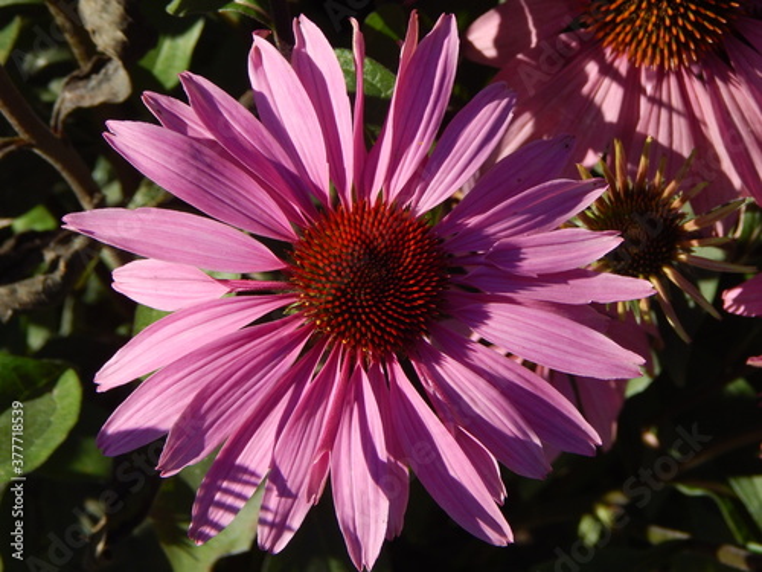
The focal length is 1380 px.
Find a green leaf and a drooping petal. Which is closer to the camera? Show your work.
Green leaf: pixel (172, 54), depth ≈ 30.8 cm
Drooping petal: pixel (176, 238), depth ≈ 25.0 cm
Comparison: 25.0 < 30.8
Closer to the camera: drooping petal
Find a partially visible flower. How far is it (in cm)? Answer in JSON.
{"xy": [656, 231], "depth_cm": 26.5}
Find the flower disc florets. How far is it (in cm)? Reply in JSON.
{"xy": [369, 276], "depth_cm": 27.4}
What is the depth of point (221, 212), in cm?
25.6
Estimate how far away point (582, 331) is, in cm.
25.6
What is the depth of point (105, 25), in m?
0.262
